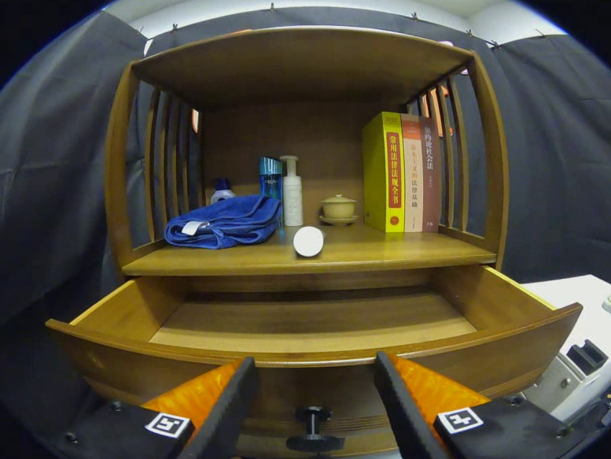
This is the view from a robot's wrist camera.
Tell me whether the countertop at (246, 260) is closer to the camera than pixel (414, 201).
Yes
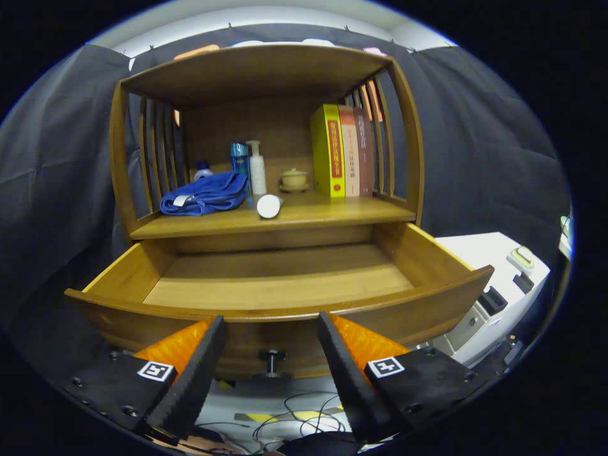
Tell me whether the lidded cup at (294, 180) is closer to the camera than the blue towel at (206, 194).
No
